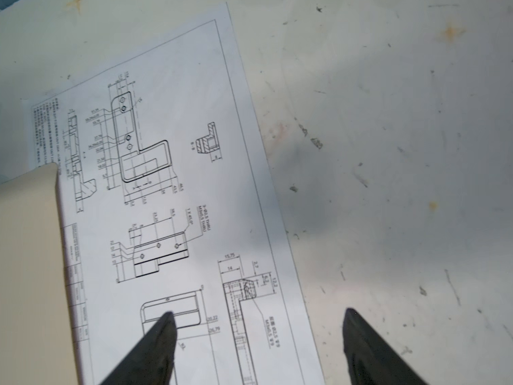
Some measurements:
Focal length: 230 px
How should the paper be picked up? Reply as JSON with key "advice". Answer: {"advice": "Move the beige piece off it first, then lift a free edge gently and avoid creasing it."}
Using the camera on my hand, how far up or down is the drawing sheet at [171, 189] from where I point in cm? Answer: 1.1 centimeters up
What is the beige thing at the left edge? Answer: It is a flat, plain beige piece that looks like card or board, lying over part of the paper.
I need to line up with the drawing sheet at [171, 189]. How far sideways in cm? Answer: 6.0 centimeters left
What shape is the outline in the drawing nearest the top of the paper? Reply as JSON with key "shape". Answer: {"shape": "L-shaped"}
